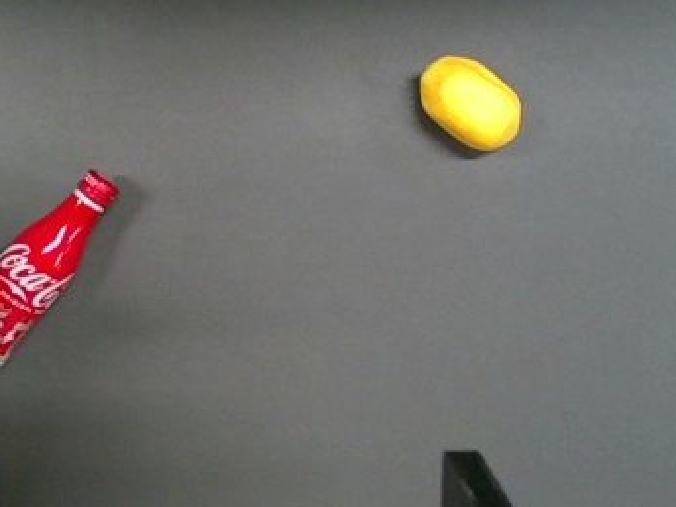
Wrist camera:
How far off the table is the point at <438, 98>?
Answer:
0.04 metres
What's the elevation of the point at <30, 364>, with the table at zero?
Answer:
0.00 metres
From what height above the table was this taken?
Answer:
0.60 metres
